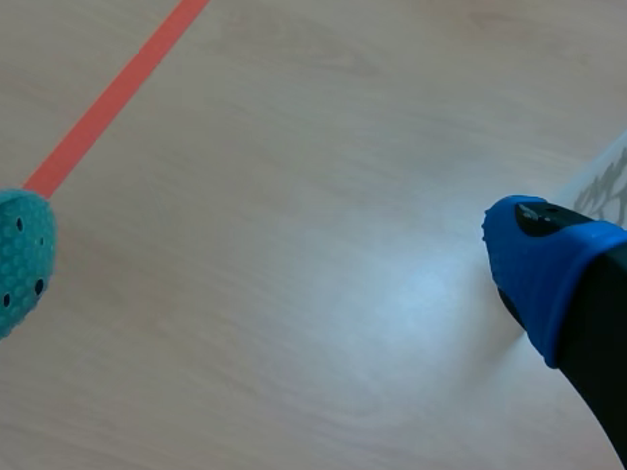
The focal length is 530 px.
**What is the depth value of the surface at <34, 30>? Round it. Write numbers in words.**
forty centimetres

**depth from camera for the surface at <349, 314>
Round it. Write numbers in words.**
thirty-two centimetres

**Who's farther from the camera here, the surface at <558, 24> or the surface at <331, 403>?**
the surface at <558, 24>

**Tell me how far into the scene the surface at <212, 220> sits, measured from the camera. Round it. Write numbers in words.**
thirty-four centimetres

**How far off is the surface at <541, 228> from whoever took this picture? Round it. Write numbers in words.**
nine centimetres

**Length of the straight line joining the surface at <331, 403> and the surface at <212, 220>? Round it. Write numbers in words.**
thirteen centimetres

